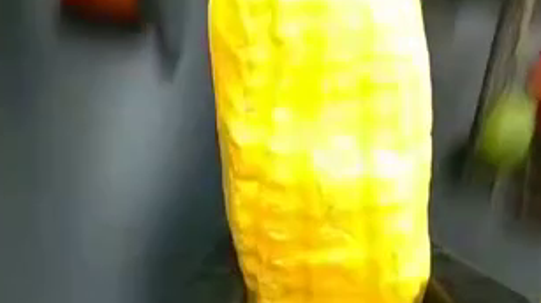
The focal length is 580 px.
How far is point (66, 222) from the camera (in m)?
0.328
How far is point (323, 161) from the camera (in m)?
0.078
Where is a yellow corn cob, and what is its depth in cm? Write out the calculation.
Position in the image: (321, 154)
Opposite edges: (224, 178), (430, 163)
Size in the image = √((430 − 224)² + (178 − 163)²) = 207 px
Real size ≈ 3.0 cm
Distance = focal length × real size ÷ size in the image = 580 × 3.0 ÷ 207 = 8.4 cm
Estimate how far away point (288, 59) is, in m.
0.077
